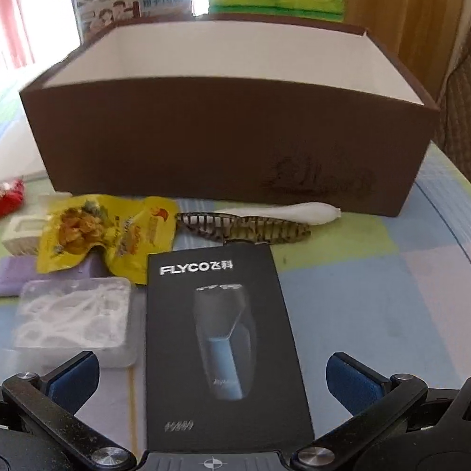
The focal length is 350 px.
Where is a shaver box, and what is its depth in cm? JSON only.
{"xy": [225, 388], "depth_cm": 16.7}
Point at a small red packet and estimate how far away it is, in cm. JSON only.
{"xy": [3, 199], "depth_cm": 31.1}
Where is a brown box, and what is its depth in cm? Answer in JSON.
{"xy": [269, 109], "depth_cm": 23.7}
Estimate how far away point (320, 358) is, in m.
0.219
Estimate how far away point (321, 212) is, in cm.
27.9
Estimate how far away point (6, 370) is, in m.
0.217
